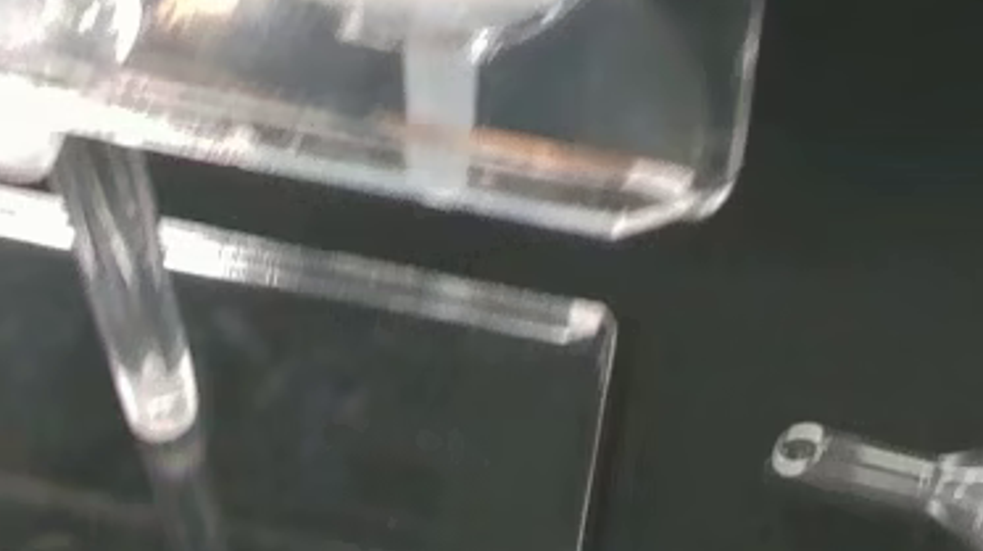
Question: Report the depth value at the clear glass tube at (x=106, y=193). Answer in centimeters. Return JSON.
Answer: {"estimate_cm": 27.9}

